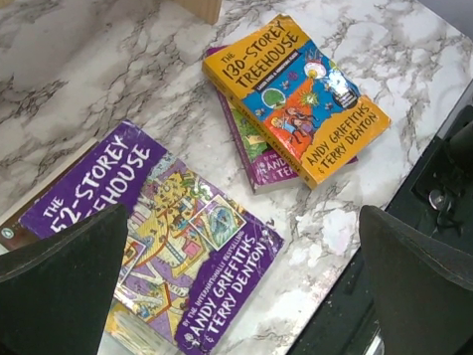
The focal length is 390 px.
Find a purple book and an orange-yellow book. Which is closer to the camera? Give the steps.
Purple book: pixel (199, 252), depth: about 34.9 cm
Orange-yellow book: pixel (273, 75), depth: about 46.5 cm
Depths: 34.9 < 46.5
Closer to the camera: purple book
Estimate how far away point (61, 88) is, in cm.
44.3
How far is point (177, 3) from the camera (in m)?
0.549
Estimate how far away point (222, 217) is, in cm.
36.6
